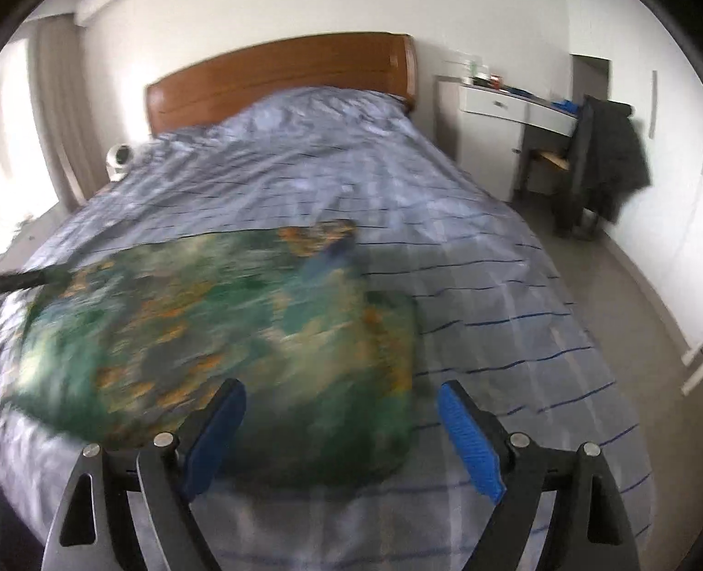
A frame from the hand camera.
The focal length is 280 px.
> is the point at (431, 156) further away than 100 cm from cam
no
